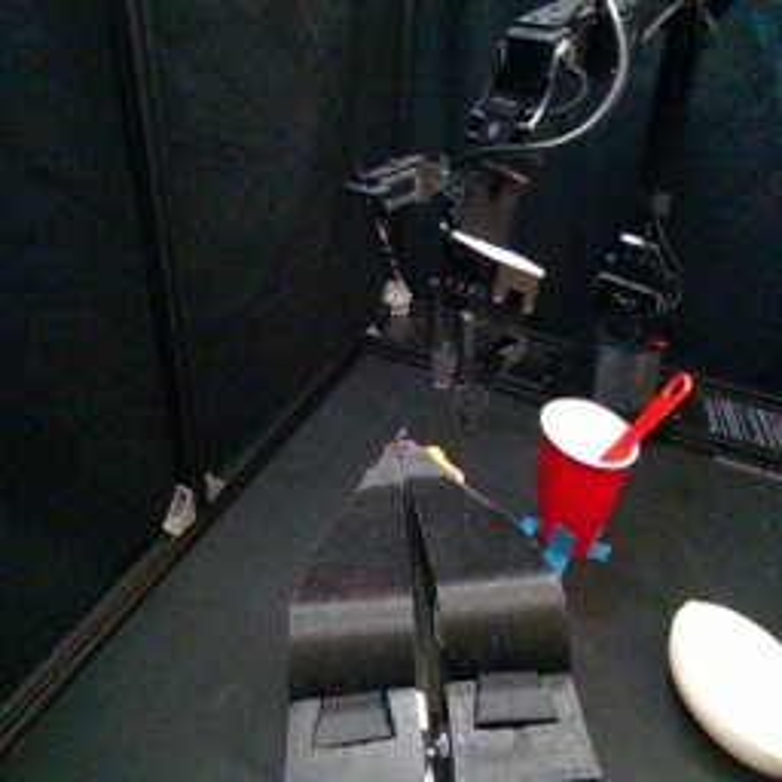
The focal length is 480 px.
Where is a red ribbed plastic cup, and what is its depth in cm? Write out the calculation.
Pixel: (575, 493)
Endpoints: (538, 475), (623, 480)
Span in pixels = √((623 − 538)² + (480 − 475)²) = 85 px
True span ≈ 7.6 cm
Depth = focal length × true span ÷ span in pixels = 480 × 7.6 ÷ 85 = 42.9 cm
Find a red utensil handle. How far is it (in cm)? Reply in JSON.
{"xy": [618, 453], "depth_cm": 45.1}
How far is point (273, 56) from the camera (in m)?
0.515
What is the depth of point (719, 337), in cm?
75.9
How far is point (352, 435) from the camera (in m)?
0.629
